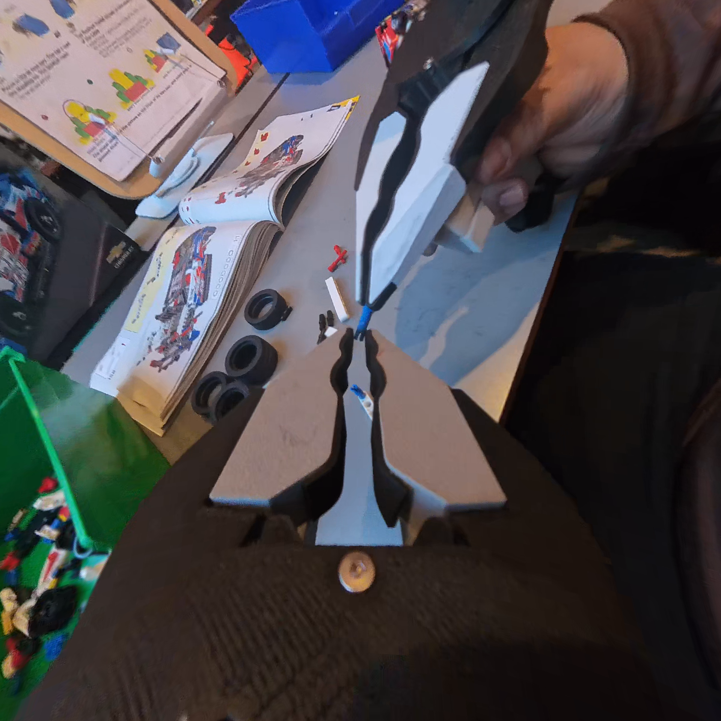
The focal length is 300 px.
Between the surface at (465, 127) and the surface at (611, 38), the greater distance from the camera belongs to the surface at (611, 38).
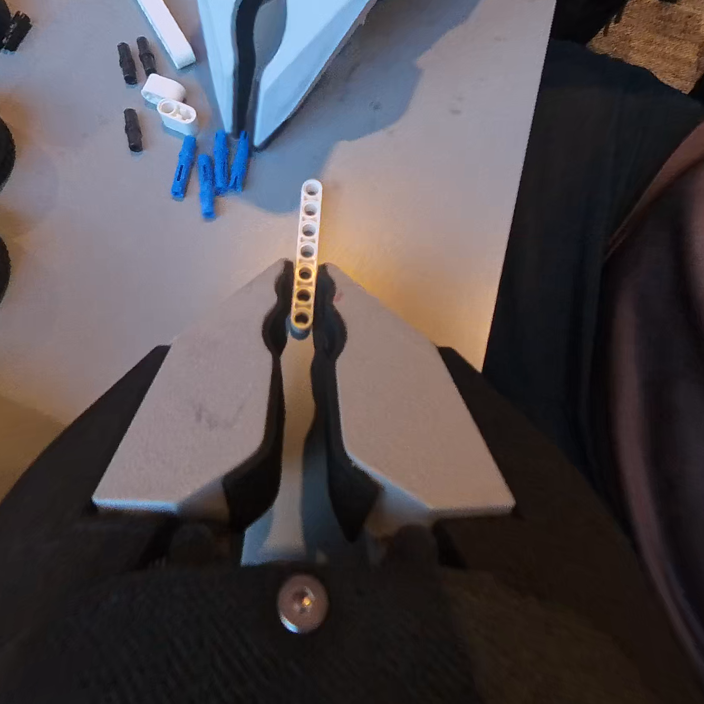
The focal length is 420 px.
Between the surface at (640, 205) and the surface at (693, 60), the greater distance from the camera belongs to the surface at (693, 60).
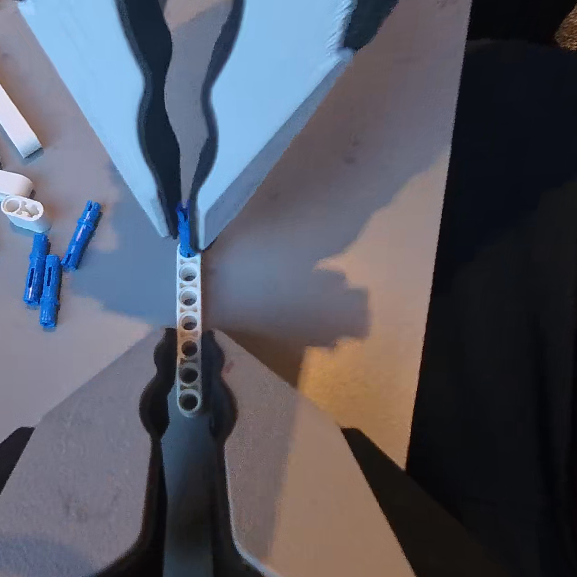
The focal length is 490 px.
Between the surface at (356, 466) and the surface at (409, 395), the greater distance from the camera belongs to the surface at (409, 395).
